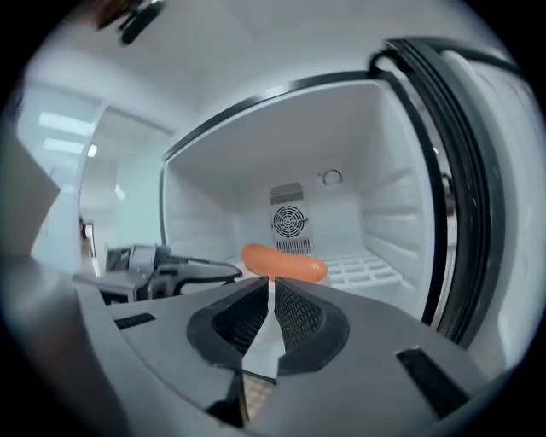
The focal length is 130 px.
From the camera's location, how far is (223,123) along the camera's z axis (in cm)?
15.2

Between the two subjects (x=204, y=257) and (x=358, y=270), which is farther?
(x=204, y=257)

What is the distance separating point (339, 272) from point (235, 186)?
0.36 metres

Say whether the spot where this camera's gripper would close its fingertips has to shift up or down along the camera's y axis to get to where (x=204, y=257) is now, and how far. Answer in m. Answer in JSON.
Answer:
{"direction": "down", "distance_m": 0.044}

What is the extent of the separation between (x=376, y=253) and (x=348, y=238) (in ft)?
0.28

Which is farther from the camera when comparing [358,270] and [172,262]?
[358,270]

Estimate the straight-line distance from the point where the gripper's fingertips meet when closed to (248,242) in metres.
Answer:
0.28

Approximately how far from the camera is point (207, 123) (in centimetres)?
16.4

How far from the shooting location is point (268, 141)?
7.89 inches

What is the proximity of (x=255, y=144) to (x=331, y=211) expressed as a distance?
8.69 inches

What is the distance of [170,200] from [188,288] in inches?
6.87

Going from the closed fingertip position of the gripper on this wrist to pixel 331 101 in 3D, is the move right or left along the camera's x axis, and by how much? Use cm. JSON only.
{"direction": "right", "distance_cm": 7.9}

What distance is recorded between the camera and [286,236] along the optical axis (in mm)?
330

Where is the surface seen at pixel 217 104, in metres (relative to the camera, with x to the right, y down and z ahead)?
(-0.708, -1.432, 1.286)

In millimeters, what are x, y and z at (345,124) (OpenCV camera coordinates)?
(109, -137, 154)

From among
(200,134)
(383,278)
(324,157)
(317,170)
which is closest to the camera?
(383,278)

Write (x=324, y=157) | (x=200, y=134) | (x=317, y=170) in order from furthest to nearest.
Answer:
(x=317, y=170), (x=324, y=157), (x=200, y=134)

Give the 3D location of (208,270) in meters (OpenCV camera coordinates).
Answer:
(-0.080, 0.070, 0.144)

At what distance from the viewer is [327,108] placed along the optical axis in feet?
0.43

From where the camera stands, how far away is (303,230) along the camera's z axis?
12.36 inches

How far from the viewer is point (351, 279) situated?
0.14 metres

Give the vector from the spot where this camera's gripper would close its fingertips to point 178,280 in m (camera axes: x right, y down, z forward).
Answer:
(-0.105, 0.025, 0.017)

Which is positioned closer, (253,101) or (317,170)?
(253,101)

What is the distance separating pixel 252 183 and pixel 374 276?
1.146ft

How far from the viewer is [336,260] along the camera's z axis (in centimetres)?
21.7

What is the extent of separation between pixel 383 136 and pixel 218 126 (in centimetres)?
21.8

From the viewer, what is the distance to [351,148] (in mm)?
212
